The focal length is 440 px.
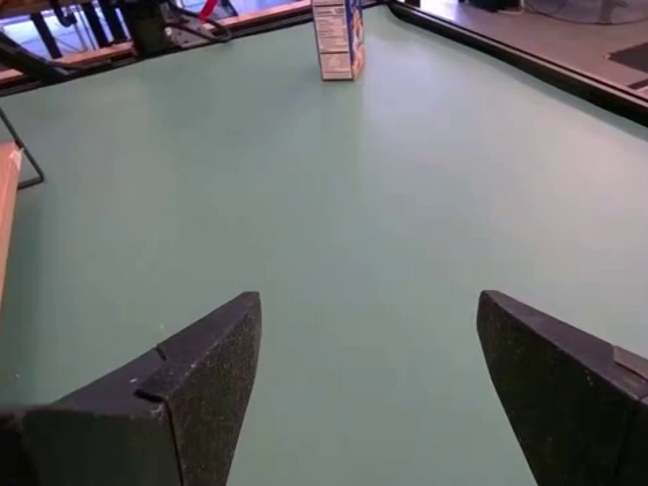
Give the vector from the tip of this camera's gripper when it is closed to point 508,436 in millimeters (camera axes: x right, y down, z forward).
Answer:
(76, 77, 105)

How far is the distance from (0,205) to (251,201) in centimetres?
18.5

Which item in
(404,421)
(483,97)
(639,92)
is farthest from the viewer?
(483,97)

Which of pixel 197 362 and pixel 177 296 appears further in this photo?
pixel 177 296

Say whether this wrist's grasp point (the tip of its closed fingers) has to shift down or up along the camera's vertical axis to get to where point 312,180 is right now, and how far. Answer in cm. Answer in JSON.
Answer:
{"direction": "up", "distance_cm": 7.4}

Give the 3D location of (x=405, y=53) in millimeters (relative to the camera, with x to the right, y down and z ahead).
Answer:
(108, -250, 581)

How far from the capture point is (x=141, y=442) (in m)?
0.05

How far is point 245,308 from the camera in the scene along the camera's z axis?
9.5 cm

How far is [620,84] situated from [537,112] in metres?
0.08

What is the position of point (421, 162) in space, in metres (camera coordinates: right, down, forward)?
(0.087, -0.072, 0.395)

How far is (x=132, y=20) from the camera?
631mm

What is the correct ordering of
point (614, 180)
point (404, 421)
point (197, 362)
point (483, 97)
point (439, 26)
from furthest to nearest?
1. point (439, 26)
2. point (483, 97)
3. point (614, 180)
4. point (404, 421)
5. point (197, 362)

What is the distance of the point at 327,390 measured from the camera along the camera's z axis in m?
0.24

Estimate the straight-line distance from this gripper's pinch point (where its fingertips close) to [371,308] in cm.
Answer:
17.6

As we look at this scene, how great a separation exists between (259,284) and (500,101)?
12.80 inches

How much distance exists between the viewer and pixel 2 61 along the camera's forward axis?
604 mm

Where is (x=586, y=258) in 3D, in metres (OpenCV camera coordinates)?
(0.175, 0.010, 0.290)

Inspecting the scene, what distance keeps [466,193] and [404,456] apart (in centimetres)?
21.4

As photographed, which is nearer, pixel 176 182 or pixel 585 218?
pixel 585 218

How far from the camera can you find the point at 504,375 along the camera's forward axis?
98 mm

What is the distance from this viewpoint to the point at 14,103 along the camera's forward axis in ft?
2.01

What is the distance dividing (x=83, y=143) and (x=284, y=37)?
0.35 meters

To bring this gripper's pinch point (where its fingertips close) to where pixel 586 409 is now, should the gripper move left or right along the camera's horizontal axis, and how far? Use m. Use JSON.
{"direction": "right", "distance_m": 0.030}

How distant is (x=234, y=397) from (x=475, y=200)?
0.988 feet

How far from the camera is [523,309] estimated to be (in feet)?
0.32

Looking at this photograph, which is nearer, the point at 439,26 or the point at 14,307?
the point at 14,307

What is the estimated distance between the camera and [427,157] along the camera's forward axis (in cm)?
39.9
